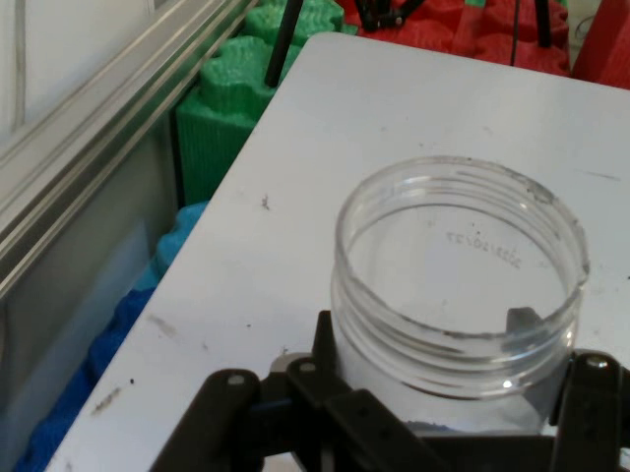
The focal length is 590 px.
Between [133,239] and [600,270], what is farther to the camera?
[133,239]

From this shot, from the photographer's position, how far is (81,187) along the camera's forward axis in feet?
1.637

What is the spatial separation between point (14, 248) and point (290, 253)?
19.7cm

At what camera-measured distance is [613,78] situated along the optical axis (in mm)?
666

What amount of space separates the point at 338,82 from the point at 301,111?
6.7 cm

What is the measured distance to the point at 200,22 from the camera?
0.685 metres

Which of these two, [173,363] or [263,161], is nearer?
[173,363]

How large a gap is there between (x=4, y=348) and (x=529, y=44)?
0.715 metres

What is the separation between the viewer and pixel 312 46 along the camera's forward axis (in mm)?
632

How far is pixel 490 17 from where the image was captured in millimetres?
855

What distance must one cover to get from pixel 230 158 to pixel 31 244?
0.306 metres

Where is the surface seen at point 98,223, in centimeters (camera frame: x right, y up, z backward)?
(-25.7, 1.5, -71.3)

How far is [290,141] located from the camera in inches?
19.88

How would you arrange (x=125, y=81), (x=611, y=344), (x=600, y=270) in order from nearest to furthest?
1. (x=611, y=344)
2. (x=600, y=270)
3. (x=125, y=81)

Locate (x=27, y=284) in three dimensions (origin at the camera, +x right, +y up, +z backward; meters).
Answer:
(-0.286, -0.048, -0.596)

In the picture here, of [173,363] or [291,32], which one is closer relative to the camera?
[173,363]

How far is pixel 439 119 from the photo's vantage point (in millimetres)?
550

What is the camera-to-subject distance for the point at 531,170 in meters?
0.503

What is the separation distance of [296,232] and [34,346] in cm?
37.6

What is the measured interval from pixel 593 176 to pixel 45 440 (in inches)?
20.10

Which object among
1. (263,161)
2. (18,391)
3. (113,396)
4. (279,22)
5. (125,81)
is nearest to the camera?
(113,396)

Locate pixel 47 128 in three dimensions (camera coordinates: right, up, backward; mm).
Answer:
(-221, 90, -497)

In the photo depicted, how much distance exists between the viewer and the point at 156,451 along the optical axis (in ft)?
0.990
